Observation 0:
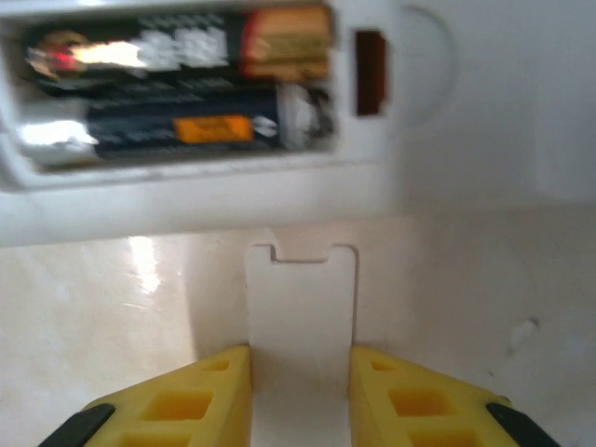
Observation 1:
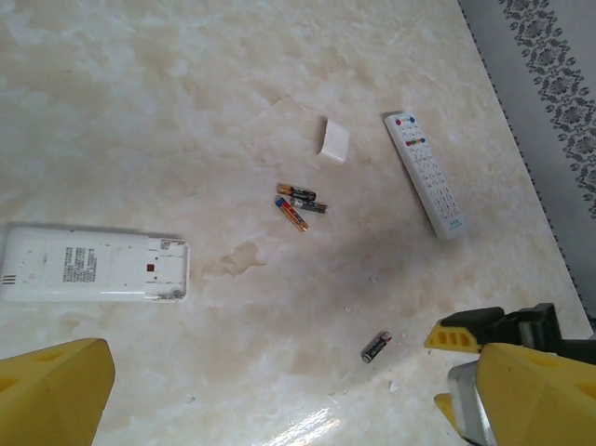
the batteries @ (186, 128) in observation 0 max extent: 0.046 m.
